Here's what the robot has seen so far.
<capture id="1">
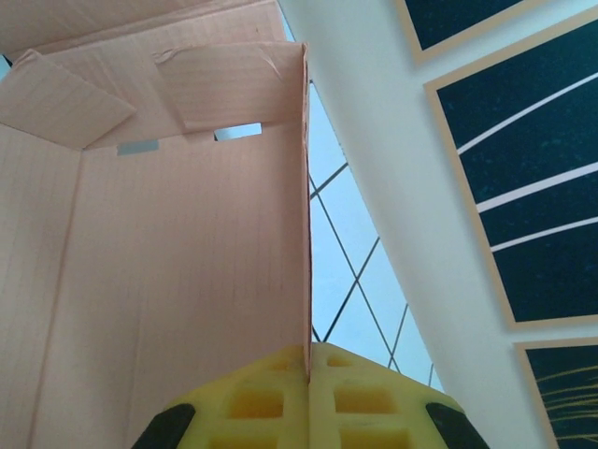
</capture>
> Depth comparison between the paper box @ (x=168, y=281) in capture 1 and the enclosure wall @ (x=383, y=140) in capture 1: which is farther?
enclosure wall
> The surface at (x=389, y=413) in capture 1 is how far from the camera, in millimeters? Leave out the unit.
62
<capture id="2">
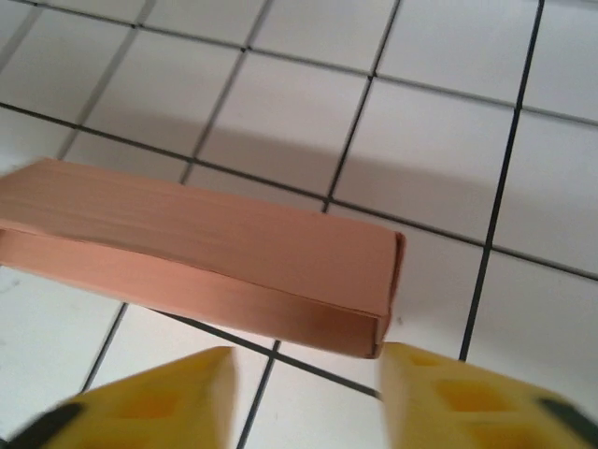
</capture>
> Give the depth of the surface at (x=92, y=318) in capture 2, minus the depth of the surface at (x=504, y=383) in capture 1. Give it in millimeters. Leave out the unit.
-278
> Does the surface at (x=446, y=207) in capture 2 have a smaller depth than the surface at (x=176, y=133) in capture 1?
No
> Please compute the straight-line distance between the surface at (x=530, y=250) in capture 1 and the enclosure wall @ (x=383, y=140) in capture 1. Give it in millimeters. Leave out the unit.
213
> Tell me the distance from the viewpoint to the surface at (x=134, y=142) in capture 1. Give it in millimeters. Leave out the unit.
153
